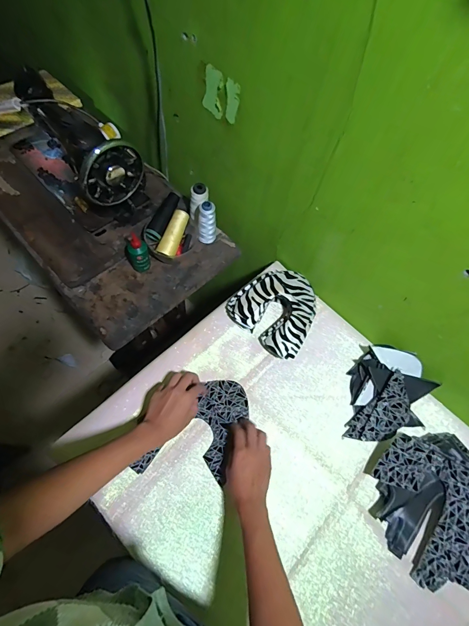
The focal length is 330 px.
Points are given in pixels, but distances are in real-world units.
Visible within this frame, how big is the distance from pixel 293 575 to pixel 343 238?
1.932ft

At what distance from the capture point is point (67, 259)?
74.1 cm

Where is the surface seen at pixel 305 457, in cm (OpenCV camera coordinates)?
(13.6, 27.7, 62.9)

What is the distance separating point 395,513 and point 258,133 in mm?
730

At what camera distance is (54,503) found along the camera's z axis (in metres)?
0.371

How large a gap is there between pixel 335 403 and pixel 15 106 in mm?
950

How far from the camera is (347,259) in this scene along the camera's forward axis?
2.100 ft

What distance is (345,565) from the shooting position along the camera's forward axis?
0.556 meters

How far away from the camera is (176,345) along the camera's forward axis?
0.689m

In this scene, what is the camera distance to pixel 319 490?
1.979ft

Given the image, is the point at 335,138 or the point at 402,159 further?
the point at 335,138

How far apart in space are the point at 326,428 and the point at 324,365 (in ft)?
0.429

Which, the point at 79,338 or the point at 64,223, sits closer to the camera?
the point at 64,223

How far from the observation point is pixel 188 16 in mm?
584

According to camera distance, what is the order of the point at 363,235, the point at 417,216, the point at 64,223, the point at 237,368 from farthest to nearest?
the point at 64,223, the point at 237,368, the point at 363,235, the point at 417,216

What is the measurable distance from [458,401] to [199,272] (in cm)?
61.1

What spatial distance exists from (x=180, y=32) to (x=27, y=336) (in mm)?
1341

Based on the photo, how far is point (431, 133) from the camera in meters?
0.403

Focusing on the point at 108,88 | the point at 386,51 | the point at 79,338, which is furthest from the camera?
the point at 79,338

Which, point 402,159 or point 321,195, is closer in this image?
point 402,159

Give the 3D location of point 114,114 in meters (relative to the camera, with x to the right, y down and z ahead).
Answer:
(-0.370, -0.611, 1.011)

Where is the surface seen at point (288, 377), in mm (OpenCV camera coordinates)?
(114, 137, 693)

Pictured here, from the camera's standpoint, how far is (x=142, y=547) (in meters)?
0.544
